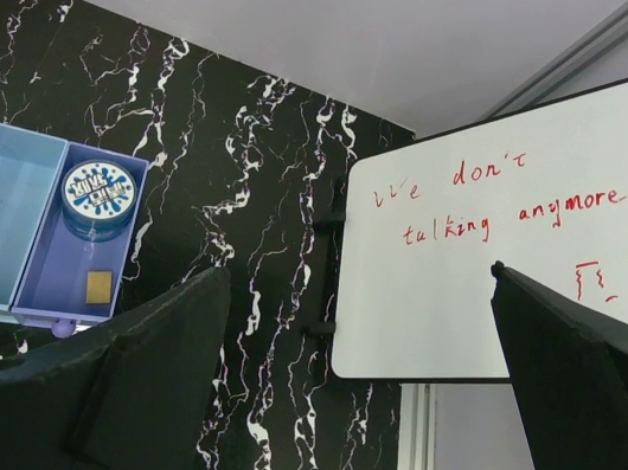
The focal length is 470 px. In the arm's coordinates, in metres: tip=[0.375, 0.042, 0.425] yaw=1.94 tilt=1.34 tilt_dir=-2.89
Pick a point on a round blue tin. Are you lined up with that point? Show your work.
Round blue tin: at (98, 188)
Where the gripper would land if it went straight down: (187, 385)
Gap right in the picture ≈ -0.116 m
Gap up in the picture ≈ 0.168 m
Picture right, in the arm's axes = (cos(yaw), sin(yaw)) = (cos(1.94), sin(1.94)) = (-0.361, 0.933)
Picture up, in the arm's axes = (-sin(yaw), cos(yaw)) = (-0.933, -0.361)
Move = gap right × picture right + gap up × picture up = -0.116 × (-0.361, 0.933) + 0.168 × (-0.933, -0.361) = (-0.115, -0.169) m
New position = tip + move = (0.375, 0.042) + (-0.115, -0.169) = (0.260, -0.127) m
Distance to move = √((-0.115)² + (-0.169)²) = 0.204 m
Lined up (within 0.02 m)? 0.204 ≥ 0.02, so no
